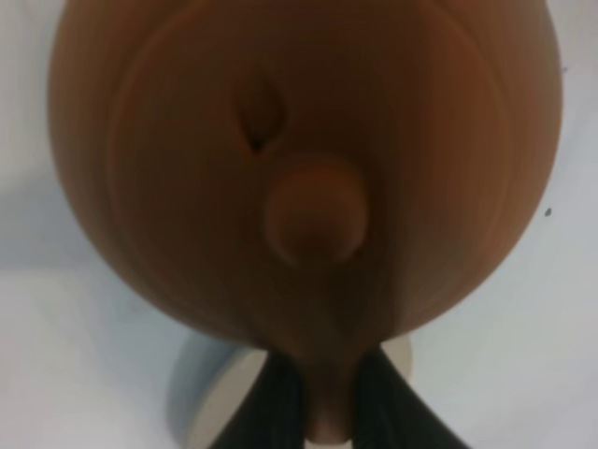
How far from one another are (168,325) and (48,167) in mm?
68

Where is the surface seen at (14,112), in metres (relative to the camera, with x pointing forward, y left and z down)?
(0.136, 0.068, -0.028)

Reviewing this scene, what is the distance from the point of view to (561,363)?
0.37 metres

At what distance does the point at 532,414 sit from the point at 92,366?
314 mm

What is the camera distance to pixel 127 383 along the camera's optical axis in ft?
0.62

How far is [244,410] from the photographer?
0.298 feet

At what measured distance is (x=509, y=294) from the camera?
29.6cm

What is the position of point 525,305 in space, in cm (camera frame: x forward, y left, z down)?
(31.0, -12.5, 4.2)

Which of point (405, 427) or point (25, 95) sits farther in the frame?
point (25, 95)

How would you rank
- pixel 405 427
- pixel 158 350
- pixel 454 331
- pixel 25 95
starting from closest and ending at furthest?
pixel 405 427
pixel 25 95
pixel 158 350
pixel 454 331

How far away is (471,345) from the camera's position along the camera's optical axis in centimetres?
30.0

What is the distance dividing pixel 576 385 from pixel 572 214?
176 mm

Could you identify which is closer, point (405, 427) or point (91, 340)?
point (405, 427)

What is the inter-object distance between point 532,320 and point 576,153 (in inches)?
4.05

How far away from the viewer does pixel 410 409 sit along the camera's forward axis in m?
0.09

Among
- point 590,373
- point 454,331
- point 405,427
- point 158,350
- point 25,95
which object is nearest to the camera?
point 405,427

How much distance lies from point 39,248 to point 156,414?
81mm

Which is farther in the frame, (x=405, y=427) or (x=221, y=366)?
(x=221, y=366)

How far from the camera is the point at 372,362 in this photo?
0.342 feet

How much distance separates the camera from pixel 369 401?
0.09 meters

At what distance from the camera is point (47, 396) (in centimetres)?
17.6

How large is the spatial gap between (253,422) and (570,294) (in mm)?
299

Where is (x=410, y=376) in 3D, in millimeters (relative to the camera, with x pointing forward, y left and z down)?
(278, -56, 73)
